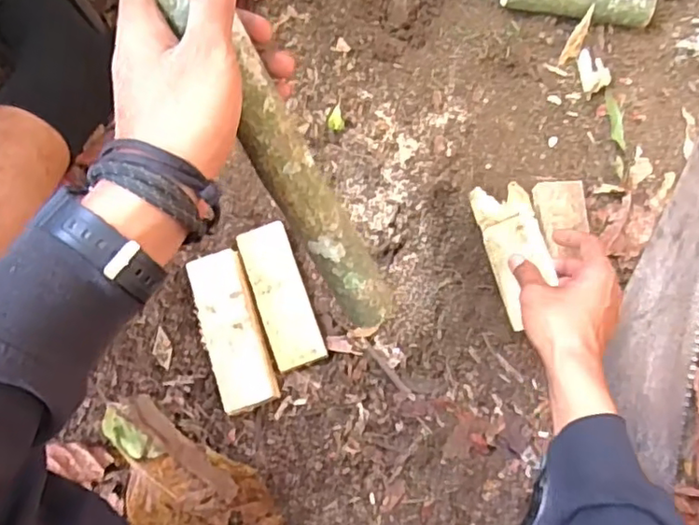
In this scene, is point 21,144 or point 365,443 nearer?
point 21,144

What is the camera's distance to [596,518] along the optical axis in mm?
399

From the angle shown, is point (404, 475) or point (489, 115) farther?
point (489, 115)

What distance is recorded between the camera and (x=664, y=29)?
0.696m

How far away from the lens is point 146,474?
573 millimetres

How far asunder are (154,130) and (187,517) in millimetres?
414

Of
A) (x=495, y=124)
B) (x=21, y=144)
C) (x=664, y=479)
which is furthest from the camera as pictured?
(x=495, y=124)

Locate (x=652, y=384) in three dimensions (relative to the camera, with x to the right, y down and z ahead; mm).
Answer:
(313, 126, 606)

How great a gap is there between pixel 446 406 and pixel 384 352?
83mm

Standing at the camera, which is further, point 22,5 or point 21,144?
point 22,5

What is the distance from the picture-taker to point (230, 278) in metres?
0.613

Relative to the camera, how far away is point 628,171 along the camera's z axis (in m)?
0.672

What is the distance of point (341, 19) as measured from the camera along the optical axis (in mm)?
687

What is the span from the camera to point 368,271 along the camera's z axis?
417 mm

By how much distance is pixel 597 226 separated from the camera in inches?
25.81

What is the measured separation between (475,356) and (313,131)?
302 mm

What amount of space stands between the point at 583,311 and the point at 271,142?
30.0 cm

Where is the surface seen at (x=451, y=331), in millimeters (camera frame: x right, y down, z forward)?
(108, 72, 631)

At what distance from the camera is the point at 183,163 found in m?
0.290

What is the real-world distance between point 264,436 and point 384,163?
0.315m

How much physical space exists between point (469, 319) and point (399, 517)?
208 millimetres

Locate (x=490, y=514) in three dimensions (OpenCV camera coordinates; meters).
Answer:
(0.137, 0.244, 0.579)

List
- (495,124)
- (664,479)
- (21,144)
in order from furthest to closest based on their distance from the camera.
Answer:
1. (495,124)
2. (664,479)
3. (21,144)
